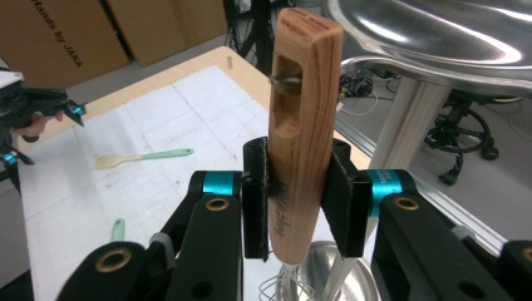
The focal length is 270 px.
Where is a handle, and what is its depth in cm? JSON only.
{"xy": [309, 44], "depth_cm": 6.8}
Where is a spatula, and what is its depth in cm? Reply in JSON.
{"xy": [108, 161], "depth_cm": 56.3}
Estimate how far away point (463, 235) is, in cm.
6.8
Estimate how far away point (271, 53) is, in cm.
158.9
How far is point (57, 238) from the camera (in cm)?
46.1
